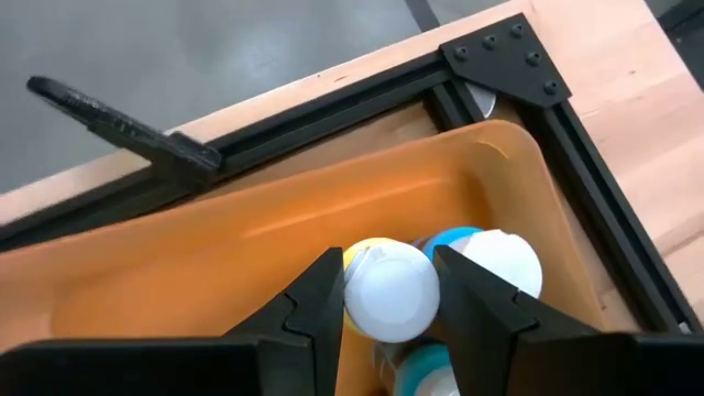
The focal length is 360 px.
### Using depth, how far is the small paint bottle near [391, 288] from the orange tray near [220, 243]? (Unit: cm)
12.7 centimetres

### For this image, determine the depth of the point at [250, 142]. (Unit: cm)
18.7 centimetres

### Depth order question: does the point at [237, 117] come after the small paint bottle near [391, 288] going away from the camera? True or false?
True

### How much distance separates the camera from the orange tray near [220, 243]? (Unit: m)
0.192 metres

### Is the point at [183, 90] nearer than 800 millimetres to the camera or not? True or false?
False

